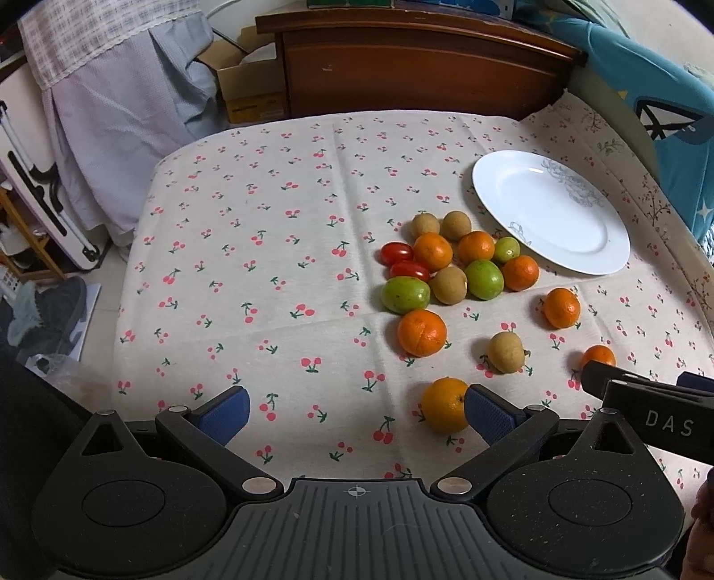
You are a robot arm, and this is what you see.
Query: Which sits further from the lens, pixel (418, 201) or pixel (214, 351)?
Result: Pixel (418, 201), by depth.
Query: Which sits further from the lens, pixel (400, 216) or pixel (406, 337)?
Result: Pixel (400, 216), by depth.
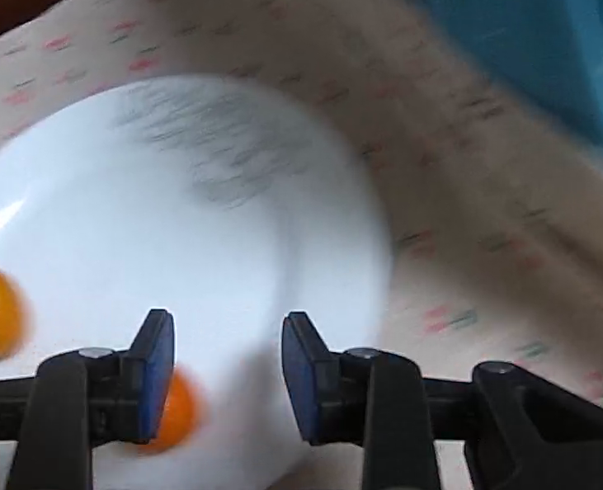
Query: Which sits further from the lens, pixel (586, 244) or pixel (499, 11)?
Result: Pixel (586, 244), by depth.
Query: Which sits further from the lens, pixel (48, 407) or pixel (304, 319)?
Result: Pixel (304, 319), by depth.
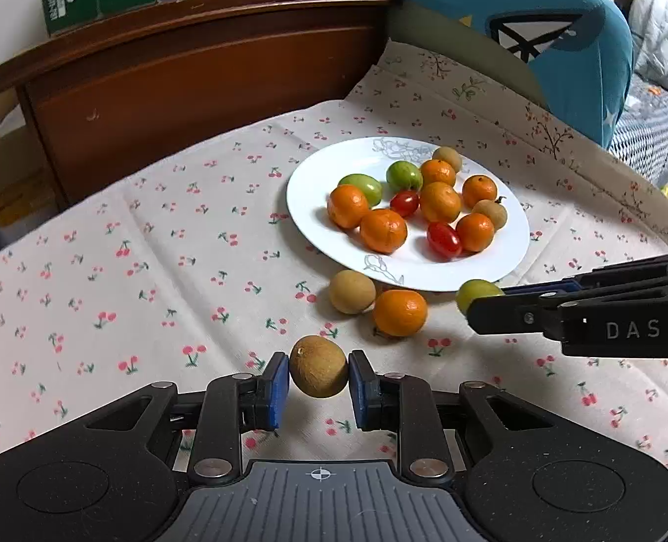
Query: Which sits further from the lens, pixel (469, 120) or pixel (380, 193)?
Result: Pixel (469, 120), by depth.
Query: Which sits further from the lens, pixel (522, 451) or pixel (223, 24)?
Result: Pixel (223, 24), by depth.
